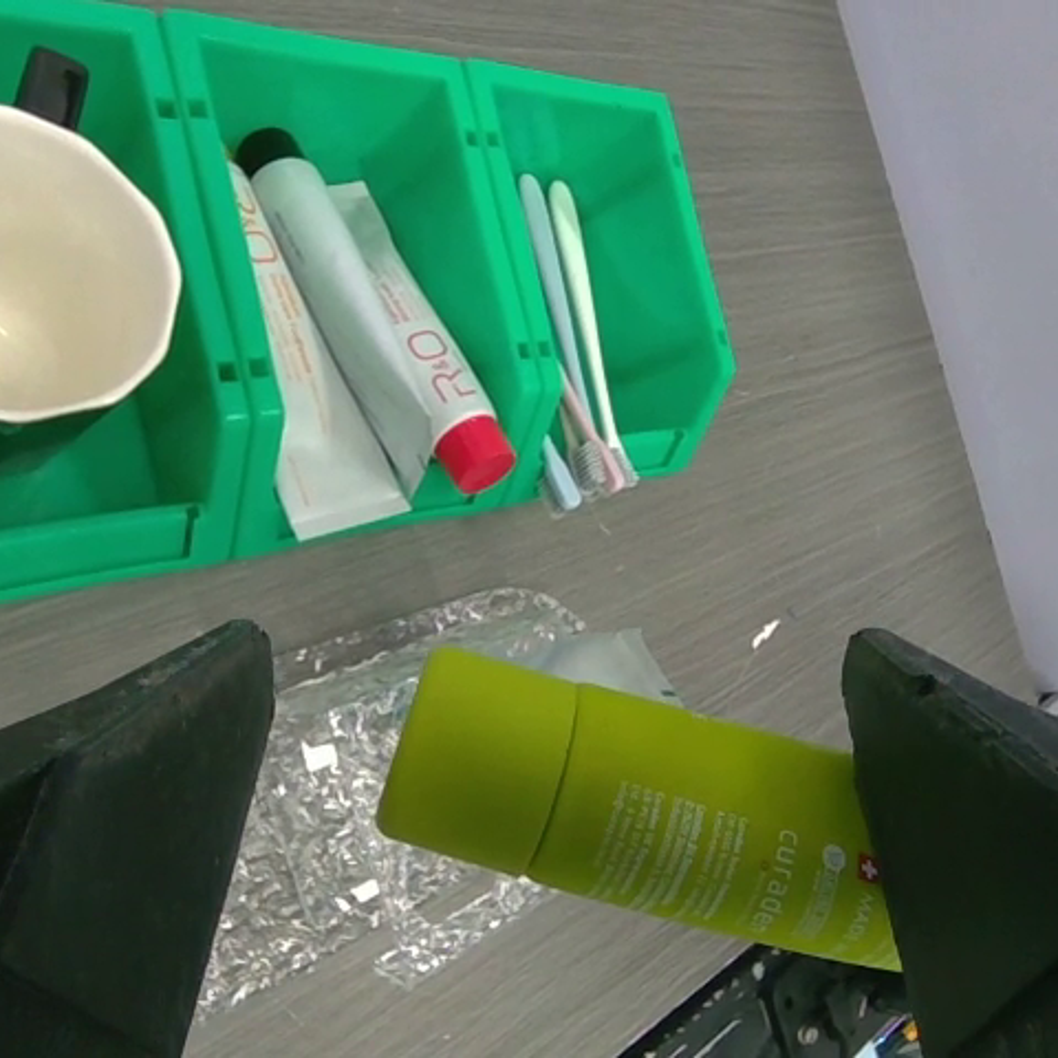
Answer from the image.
Lengthwise, the green tube near [668, 814] comes in at around 6.5 centimeters.
Comparing how far the green tube near [668, 814] and the red cap near [474, 452] are from the camera, the farther is the red cap.
The green tube near [668, 814] measures 2.7 centimeters across.
The real-world distance between the green tube near [668, 814] and the red cap near [474, 452] is approximately 25.7 centimeters.
